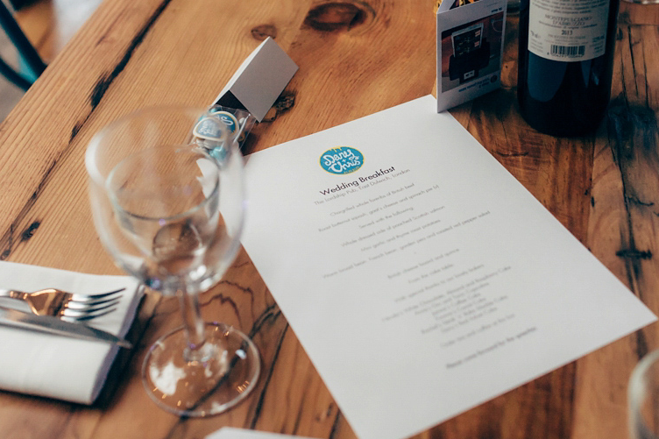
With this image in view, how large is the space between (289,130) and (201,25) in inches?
10.1

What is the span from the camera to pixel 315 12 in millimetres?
981

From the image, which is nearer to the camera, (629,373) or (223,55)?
(629,373)

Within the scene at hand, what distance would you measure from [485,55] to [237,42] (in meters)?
0.33

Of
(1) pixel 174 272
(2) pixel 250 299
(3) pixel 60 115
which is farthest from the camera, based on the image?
(3) pixel 60 115

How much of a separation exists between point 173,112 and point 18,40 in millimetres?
767

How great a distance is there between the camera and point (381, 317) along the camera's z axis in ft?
2.02

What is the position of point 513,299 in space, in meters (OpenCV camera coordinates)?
(0.16, 0.07, 0.62)

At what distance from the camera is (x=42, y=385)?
0.58 m

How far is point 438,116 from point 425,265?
22cm

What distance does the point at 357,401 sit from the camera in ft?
1.85

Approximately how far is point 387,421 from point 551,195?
288 millimetres

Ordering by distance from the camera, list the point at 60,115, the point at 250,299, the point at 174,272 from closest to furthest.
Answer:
the point at 174,272
the point at 250,299
the point at 60,115

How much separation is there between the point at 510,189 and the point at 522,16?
168mm

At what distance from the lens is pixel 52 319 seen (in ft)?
2.03

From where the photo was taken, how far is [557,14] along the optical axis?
0.64 meters

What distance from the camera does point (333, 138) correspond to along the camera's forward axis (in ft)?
2.61

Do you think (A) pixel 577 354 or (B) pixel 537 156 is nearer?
(A) pixel 577 354

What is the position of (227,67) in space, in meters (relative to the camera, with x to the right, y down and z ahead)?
(-0.13, -0.19, 0.90)

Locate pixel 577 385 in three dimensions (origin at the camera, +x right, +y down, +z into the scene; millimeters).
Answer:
(188, 125, 559)

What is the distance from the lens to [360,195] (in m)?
0.73

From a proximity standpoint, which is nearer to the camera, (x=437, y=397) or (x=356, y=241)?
(x=437, y=397)

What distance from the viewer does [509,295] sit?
0.62 m
